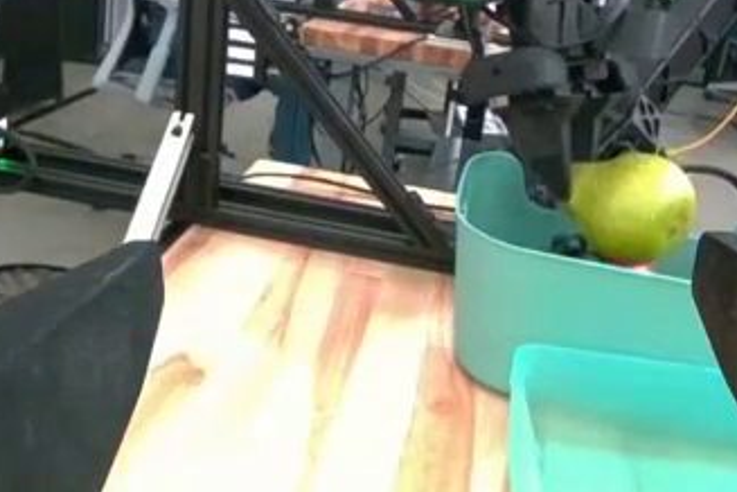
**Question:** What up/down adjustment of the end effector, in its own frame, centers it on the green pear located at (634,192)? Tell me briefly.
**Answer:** It's 5.6 inches down in the gripper's frame.

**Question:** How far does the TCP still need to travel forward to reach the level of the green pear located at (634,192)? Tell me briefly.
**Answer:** 13.9 inches in the pointing direction.

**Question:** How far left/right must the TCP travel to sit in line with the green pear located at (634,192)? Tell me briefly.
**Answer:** 6.4 inches right, approximately.

